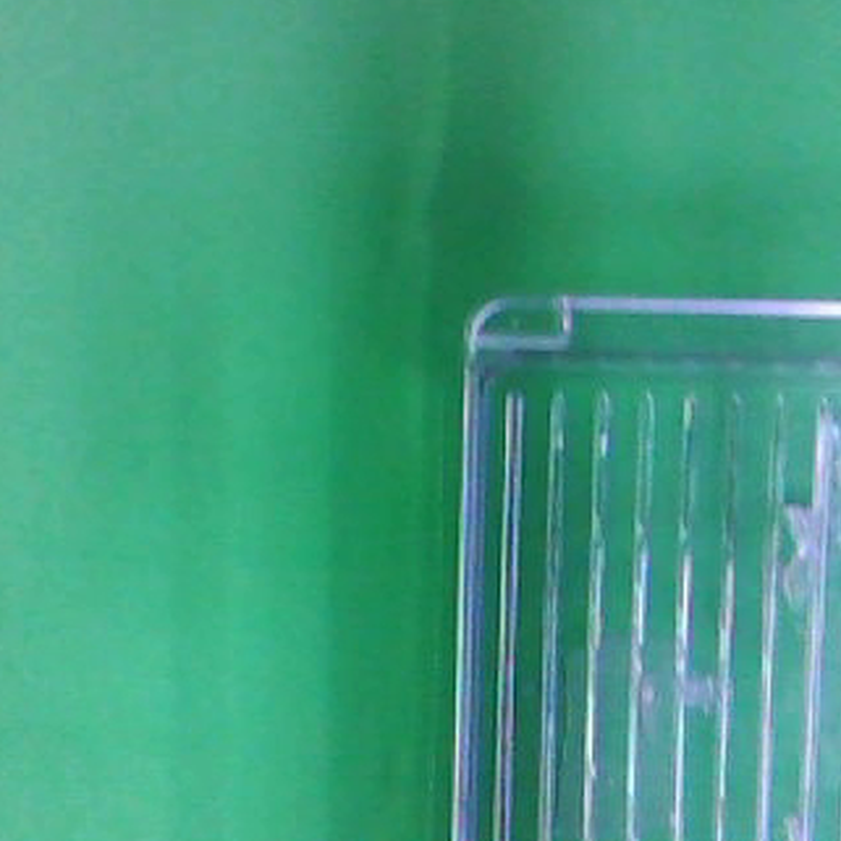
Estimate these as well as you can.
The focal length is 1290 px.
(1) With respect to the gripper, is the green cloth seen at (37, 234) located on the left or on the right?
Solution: Left.
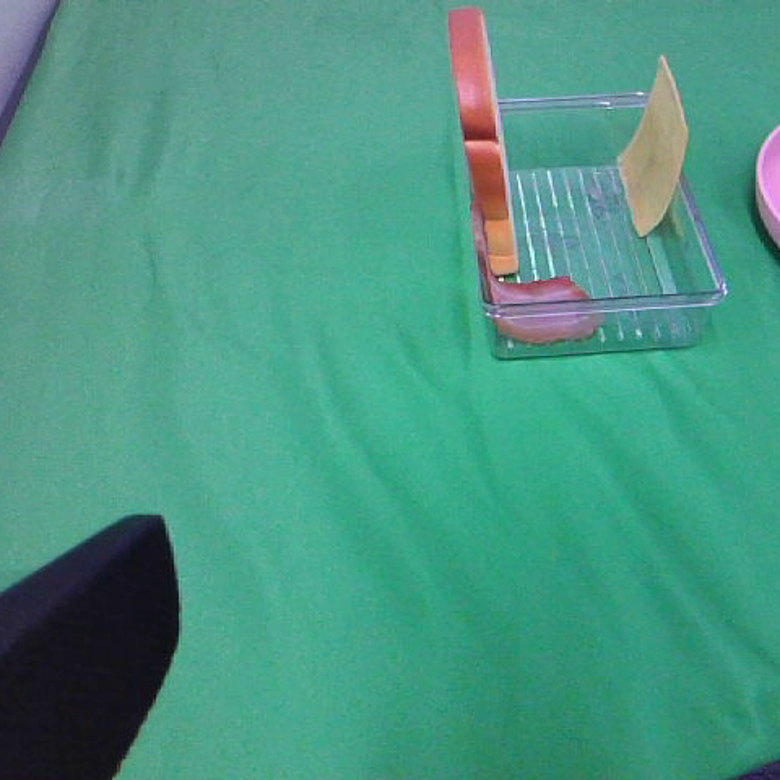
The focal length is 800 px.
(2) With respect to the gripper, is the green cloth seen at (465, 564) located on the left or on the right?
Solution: Left.
